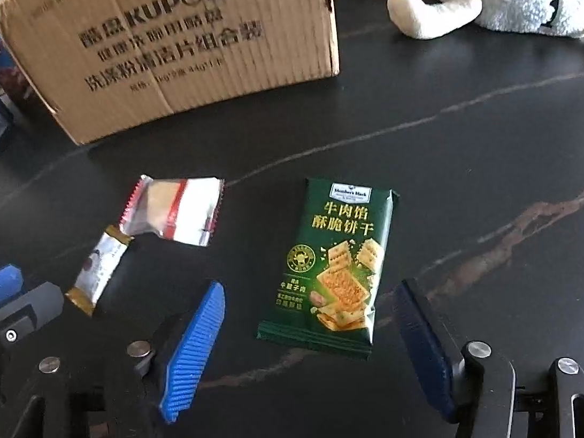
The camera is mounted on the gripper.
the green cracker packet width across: 0.05 m
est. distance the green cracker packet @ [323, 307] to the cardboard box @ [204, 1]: 0.18 m
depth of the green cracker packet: 0.14 m
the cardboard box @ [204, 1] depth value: 0.16 m
